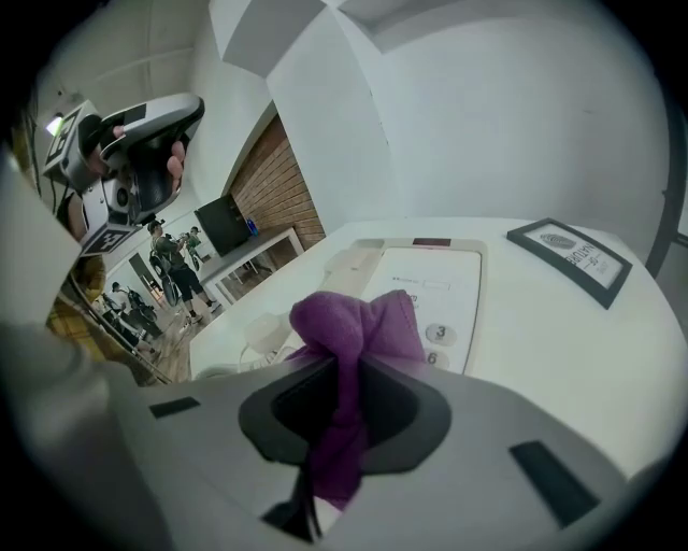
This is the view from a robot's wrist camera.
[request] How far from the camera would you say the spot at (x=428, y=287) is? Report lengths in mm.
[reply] 126 millimetres
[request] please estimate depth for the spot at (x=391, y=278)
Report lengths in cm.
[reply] 15.2 centimetres
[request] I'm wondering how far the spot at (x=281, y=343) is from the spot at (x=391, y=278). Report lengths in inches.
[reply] 5.5 inches
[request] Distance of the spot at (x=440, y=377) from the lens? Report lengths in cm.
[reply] 6.2 centimetres
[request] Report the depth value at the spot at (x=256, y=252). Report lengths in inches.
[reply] 42.9 inches
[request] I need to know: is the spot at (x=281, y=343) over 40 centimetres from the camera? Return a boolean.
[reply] false
